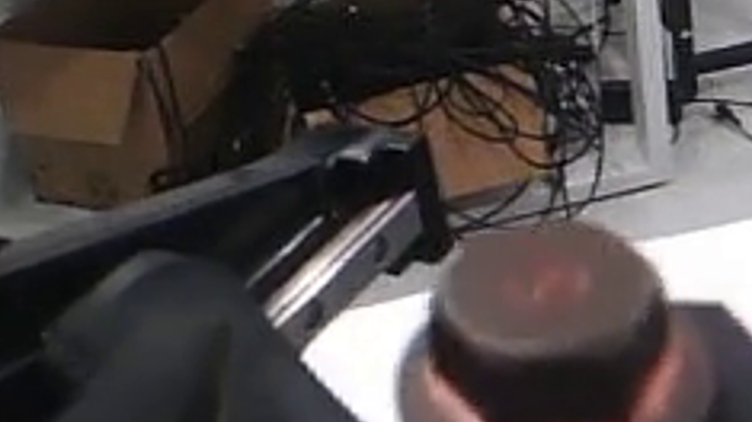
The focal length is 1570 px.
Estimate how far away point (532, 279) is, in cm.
10.4
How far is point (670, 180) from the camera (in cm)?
205.5
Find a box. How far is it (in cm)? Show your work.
Position in the image: (113, 68)
Opposite edges: (6, 123), (269, 13)
Size in the image = √((269 - 6)² + (123 - 13)²) = 285 px
Actual size ≈ 39.3 cm
Depth = focal length × actual size / size in the image = 1570 × 39.3 / 285 = 216.5 cm
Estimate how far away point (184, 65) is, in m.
2.111
